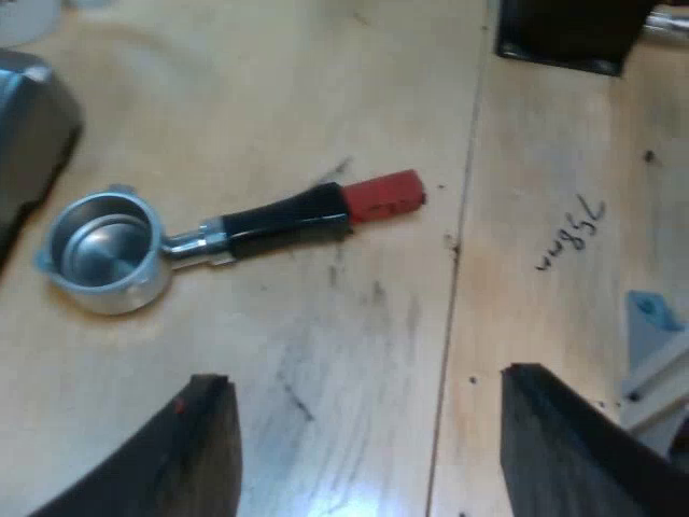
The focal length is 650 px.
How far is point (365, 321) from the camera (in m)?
0.363
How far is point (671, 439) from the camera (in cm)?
30.5
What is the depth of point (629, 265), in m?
0.393
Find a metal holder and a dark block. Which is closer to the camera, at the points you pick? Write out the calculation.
Metal holder: at (103, 252), depth ≈ 35.5 cm
Dark block: at (564, 32), depth ≈ 45.2 cm
Depths: 35.5 < 45.2
Closer to the camera: metal holder
